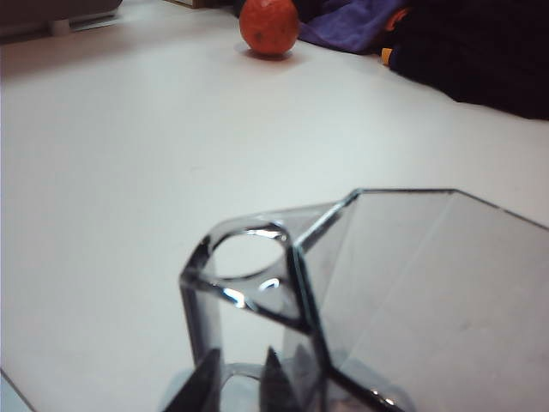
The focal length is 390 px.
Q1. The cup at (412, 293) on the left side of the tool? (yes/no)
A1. No.

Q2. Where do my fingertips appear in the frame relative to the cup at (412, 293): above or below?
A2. Below.

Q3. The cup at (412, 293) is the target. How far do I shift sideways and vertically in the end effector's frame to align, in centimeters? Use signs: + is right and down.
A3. (8.3, 7.2)

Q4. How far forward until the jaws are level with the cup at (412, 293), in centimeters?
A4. 10.7

